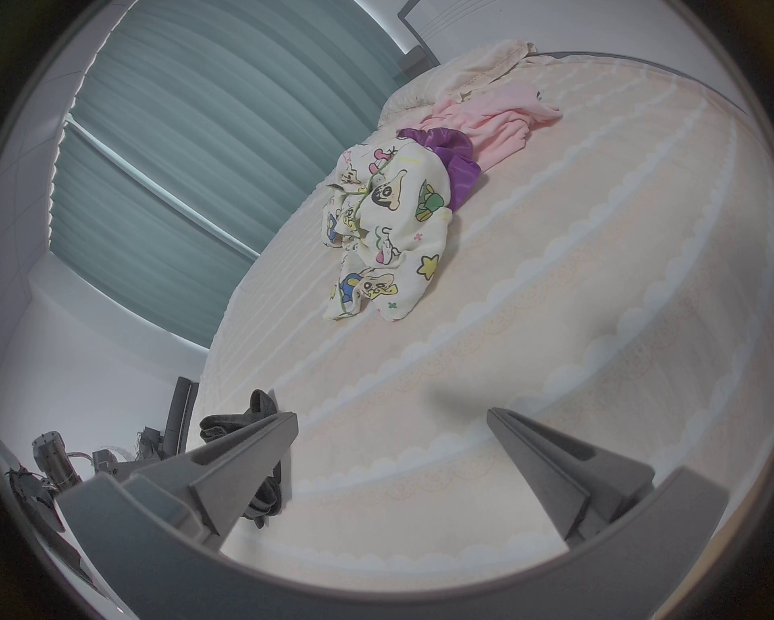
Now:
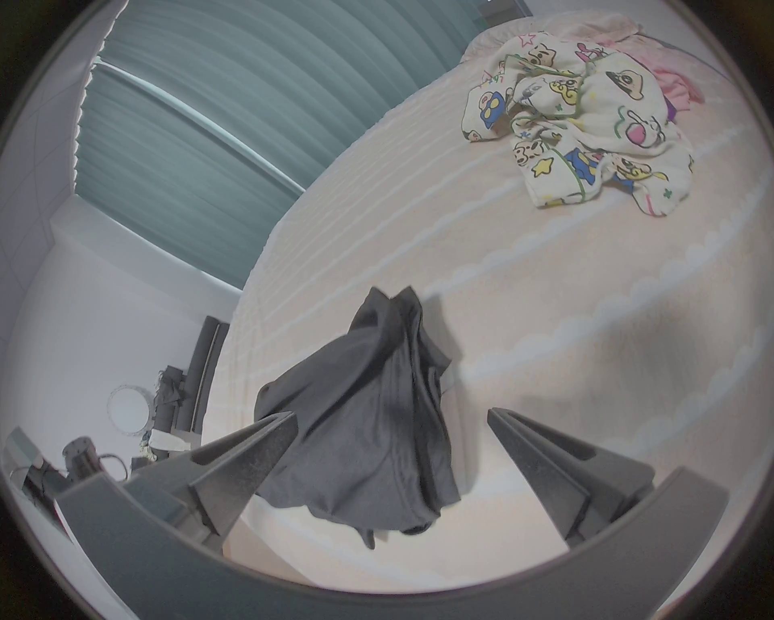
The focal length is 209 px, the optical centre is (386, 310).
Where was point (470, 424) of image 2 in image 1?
[292, 455]
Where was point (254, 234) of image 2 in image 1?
[217, 296]
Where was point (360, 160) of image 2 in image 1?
[288, 241]
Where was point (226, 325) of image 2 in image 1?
[196, 386]
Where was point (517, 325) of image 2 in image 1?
[310, 402]
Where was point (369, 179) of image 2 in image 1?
[285, 268]
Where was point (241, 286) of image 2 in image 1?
[209, 347]
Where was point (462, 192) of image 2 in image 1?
[313, 300]
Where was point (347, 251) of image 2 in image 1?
[263, 337]
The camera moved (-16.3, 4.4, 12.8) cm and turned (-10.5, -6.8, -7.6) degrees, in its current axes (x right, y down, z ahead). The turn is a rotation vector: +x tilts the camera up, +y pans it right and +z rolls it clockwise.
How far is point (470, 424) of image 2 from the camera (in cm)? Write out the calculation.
Match in image 1: (292, 455)
Lens distortion: too large to triangulate
Depth by eye ≈ 12.2 cm
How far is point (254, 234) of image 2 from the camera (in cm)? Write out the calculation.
Match in image 1: (217, 296)
Lens distortion: too large to triangulate
Depth by eye ≈ 167.0 cm
